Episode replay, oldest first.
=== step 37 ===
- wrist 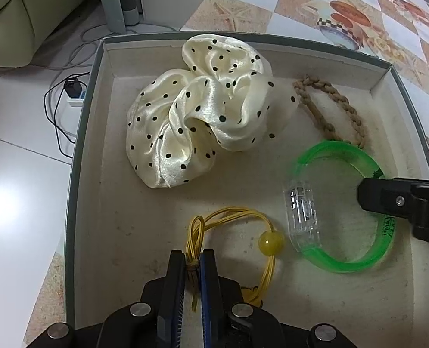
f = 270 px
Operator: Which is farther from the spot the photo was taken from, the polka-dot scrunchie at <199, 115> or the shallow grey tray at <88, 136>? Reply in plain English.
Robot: Of the polka-dot scrunchie at <199, 115> and the shallow grey tray at <88, 136>, the one with the larger depth is the shallow grey tray.
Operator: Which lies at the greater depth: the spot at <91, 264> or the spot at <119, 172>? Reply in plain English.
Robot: Comparing the spot at <91, 264> with the spot at <119, 172>, the object at greater depth is the spot at <119, 172>.
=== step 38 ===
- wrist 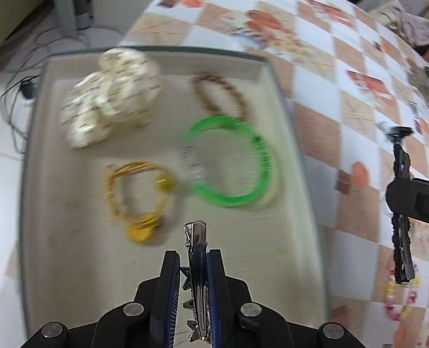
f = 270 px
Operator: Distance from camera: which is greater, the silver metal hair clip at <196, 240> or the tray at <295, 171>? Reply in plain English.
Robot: Out of the silver metal hair clip at <196, 240> and the tray at <295, 171>, the one further from the camera is the tray.
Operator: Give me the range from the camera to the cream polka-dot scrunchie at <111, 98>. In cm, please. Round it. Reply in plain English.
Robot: Relative to the camera, the cream polka-dot scrunchie at <111, 98> sits at a depth of 16 centimeters.
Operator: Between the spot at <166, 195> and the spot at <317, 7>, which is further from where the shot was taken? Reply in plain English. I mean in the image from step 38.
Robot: Checking the spot at <317, 7> against the spot at <166, 195>, the farther from the camera turns out to be the spot at <317, 7>.
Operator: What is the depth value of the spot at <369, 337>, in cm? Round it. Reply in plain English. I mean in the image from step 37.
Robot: Seen from the camera, the spot at <369, 337> lies at a depth of 12 centimeters.
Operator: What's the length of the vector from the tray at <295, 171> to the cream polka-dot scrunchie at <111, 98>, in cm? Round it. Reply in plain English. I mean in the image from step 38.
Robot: Between the tray at <295, 171> and the cream polka-dot scrunchie at <111, 98>, the distance is 15 centimeters.
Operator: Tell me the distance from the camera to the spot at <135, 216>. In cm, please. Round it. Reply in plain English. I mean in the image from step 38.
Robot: From the lens, the spot at <135, 216> is about 18 centimeters away.
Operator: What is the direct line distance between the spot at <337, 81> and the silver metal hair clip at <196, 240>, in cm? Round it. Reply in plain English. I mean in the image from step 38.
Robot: A string stretched from the spot at <337, 81> to the silver metal hair clip at <196, 240> would measure 31 centimeters.
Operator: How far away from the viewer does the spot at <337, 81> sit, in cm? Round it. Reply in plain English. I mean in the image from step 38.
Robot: Looking through the camera, the spot at <337, 81> is about 32 centimeters away.
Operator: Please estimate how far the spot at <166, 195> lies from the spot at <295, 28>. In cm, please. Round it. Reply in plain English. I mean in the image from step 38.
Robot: The 3D distance between the spot at <166, 195> and the spot at <295, 28> comes to 32 centimeters.
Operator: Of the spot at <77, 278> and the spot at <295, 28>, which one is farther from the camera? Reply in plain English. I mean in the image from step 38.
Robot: Out of the spot at <295, 28> and the spot at <77, 278>, the one further from the camera is the spot at <295, 28>.
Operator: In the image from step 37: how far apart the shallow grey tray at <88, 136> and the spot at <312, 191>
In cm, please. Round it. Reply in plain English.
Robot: The Euclidean distance from the shallow grey tray at <88, 136> to the spot at <312, 191> measures 13 centimeters.
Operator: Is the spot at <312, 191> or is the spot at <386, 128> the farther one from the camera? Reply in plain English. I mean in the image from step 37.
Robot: Comparing how far the spot at <312, 191> and the spot at <386, 128> are from the camera, the farther is the spot at <386, 128>.
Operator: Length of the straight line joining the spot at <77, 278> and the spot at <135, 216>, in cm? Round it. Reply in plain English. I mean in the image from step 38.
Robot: Taking depth into account, the spot at <77, 278> and the spot at <135, 216> are 6 centimeters apart.
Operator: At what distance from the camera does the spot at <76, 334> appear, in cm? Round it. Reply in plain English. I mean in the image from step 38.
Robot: Along the camera's viewing axis, the spot at <76, 334> is 6 centimeters out.
